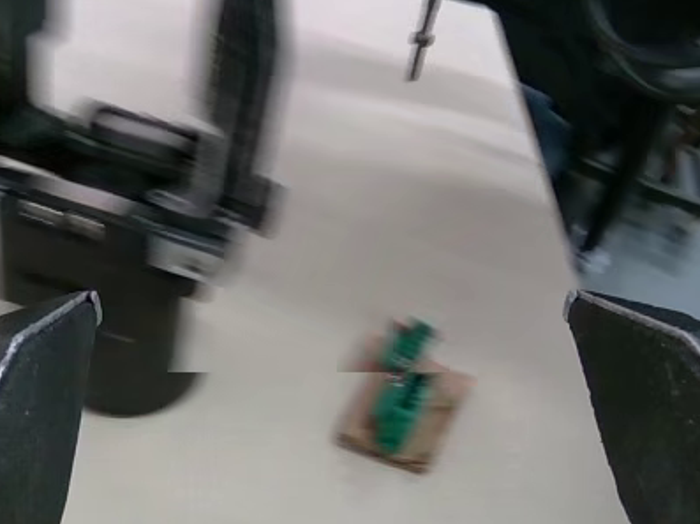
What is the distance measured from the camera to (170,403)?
0.193 metres

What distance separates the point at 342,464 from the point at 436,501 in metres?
0.027

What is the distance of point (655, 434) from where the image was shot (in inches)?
3.26

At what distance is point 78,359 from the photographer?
0.293 ft

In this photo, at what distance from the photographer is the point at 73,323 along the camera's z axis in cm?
8.8

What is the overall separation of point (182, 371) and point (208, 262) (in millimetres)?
56

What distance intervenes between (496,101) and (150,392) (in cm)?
34.1

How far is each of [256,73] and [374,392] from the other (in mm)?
112

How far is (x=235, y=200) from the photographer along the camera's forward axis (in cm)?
15.7

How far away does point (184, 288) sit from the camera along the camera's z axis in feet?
0.538

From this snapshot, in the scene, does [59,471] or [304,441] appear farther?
[304,441]

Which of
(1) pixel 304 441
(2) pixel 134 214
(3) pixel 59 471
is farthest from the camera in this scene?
(1) pixel 304 441

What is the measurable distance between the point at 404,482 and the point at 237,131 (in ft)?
0.354

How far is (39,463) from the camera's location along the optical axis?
74 mm

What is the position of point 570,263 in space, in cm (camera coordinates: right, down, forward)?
(9.6, 0.1, 31.5)

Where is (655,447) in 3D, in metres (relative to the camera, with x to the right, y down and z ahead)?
(0.035, 0.021, 0.083)

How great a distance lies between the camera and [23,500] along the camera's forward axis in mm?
69

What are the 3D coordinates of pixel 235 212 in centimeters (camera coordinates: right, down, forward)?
(-2.7, -1.1, 15.8)

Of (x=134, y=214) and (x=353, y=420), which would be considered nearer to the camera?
(x=134, y=214)

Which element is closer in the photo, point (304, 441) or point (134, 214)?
point (134, 214)

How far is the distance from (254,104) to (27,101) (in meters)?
0.063

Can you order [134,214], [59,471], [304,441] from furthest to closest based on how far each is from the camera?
1. [304,441]
2. [134,214]
3. [59,471]

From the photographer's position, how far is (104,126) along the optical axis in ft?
0.575
